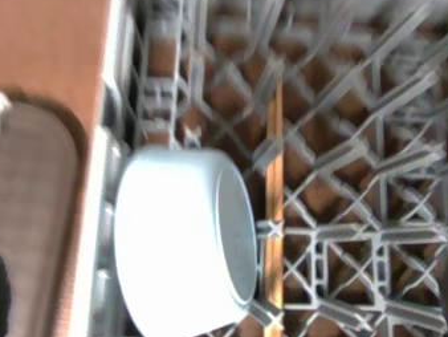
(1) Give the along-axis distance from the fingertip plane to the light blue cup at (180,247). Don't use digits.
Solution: ten centimetres
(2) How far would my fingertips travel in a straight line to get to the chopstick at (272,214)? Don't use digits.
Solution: twenty-three centimetres
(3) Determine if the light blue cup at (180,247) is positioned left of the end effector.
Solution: yes
